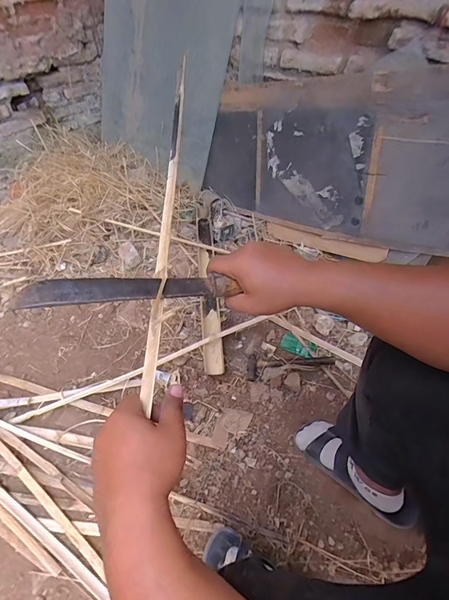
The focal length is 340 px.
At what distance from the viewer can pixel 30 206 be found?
1301 millimetres

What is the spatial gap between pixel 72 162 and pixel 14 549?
1337 mm

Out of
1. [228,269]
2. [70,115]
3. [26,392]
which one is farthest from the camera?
[70,115]

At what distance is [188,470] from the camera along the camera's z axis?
75.3 cm

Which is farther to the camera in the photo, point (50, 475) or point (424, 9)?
point (424, 9)

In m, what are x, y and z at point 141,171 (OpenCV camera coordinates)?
(-0.387, -0.596, 1.567)

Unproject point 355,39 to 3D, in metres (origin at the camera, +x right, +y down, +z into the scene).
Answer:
(0.390, -0.771, 0.999)

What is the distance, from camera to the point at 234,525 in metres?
0.680

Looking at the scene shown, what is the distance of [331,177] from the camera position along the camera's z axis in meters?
1.020

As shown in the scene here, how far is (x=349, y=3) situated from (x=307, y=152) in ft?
1.257

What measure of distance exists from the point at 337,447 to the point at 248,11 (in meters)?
1.314

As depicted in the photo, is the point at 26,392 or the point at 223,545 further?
the point at 26,392

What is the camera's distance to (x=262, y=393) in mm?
876

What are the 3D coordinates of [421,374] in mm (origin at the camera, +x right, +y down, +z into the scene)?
(246, 93, 421)

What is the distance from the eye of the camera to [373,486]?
0.649 m

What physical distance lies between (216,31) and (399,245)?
977mm

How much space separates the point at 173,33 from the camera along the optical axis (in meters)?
1.328

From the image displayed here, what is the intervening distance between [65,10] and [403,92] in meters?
1.550

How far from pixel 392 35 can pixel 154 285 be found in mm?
1049

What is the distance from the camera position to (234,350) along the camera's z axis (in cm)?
97.6

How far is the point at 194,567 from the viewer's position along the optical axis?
244 mm

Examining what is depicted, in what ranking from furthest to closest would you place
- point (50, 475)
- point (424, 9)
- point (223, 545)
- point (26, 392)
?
point (424, 9) > point (26, 392) > point (50, 475) > point (223, 545)
